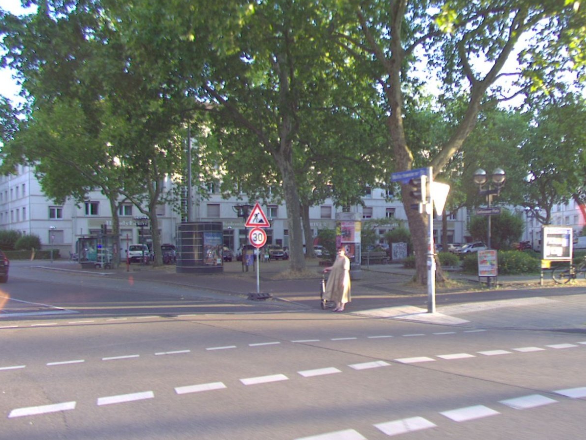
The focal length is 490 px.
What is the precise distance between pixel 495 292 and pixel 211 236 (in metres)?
15.9

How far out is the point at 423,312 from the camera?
11220 mm

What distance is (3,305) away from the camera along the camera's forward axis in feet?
50.7

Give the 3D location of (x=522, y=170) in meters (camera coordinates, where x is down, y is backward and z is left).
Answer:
(-4.59, -44.32, -21.71)

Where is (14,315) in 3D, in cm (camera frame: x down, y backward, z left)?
(225, -1254, 663)

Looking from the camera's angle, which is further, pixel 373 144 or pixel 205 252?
pixel 373 144

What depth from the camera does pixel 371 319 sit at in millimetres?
11122

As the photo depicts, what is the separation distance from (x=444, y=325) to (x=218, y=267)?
18.1 m

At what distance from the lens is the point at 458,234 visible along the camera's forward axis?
74888mm

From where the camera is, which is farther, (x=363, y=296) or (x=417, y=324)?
(x=363, y=296)

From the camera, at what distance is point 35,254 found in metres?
58.0

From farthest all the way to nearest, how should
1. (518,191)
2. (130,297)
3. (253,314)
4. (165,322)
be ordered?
1. (518,191)
2. (130,297)
3. (253,314)
4. (165,322)

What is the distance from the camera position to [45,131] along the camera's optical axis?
90.1ft

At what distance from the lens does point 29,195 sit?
2589 inches

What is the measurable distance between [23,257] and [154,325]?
2162 inches

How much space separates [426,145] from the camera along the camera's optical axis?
25950 millimetres

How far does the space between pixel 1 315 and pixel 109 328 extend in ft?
13.6

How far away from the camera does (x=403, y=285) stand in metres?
17.2

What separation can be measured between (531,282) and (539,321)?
310 inches

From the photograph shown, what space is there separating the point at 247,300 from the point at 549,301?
8693mm

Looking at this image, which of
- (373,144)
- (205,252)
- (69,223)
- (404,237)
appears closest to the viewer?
(205,252)

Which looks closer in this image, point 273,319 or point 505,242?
point 273,319

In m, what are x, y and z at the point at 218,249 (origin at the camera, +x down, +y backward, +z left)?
(1.53, -26.59, 3.90)
